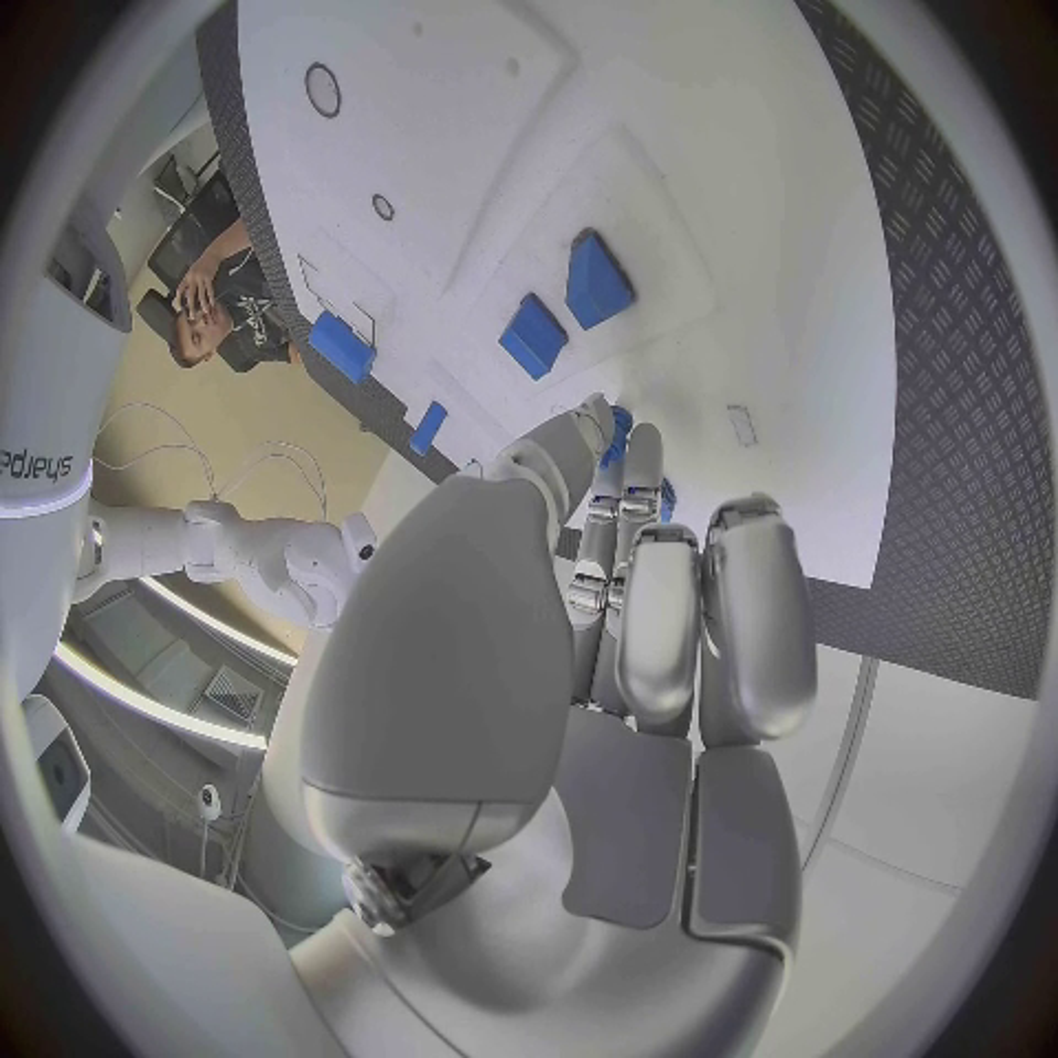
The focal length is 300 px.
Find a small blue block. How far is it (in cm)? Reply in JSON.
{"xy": [534, 336], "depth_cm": 10.6}
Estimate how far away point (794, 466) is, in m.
0.102
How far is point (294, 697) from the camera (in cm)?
100.9
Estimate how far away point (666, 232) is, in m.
0.063
